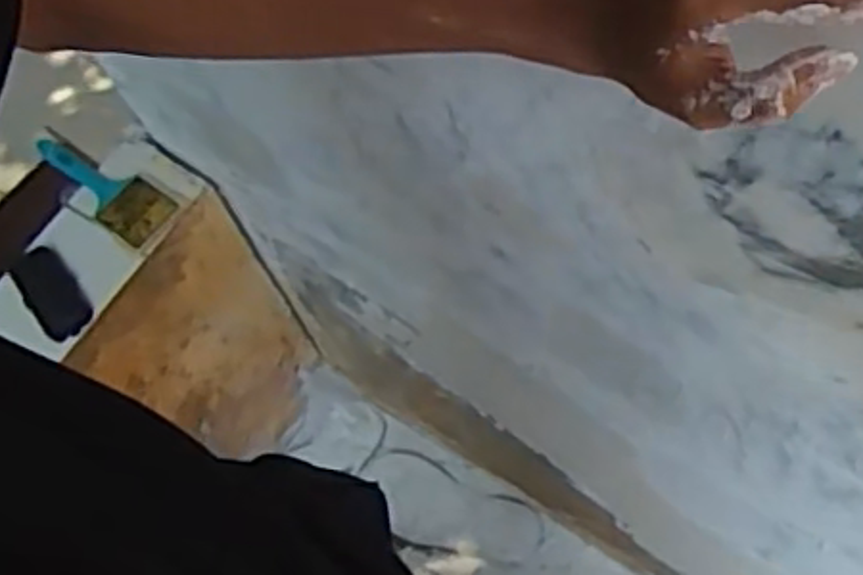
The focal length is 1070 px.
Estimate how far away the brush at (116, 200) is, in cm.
119.9
